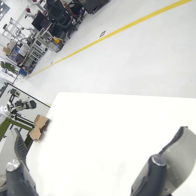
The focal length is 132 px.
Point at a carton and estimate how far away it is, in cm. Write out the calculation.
Pixel: (38, 130)
Endpoints: (33, 140), (44, 116)
Size in the image = sqrt((44 - 33)^2 + (140 - 116)^2) = 26 px
Actual size ≈ 15.6 cm
Distance from the camera = focal length * actual size / size in the image = 132 * 15.6 / 26 = 79.2 cm
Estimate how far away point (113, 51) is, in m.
1.918
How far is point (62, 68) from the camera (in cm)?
321.7
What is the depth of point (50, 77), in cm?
349.4
